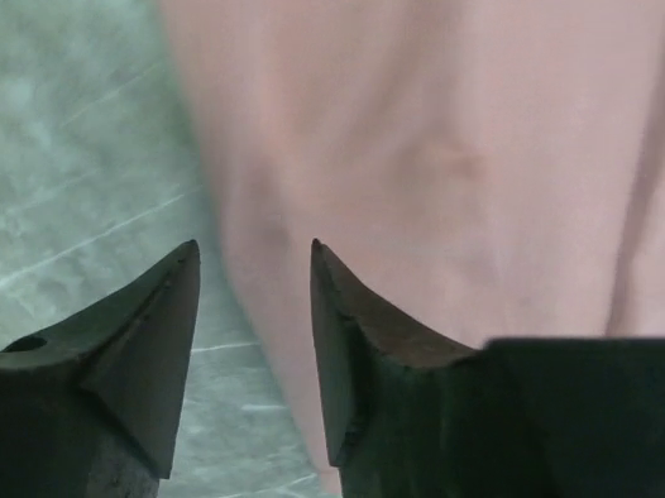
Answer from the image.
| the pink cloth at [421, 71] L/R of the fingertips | Right |
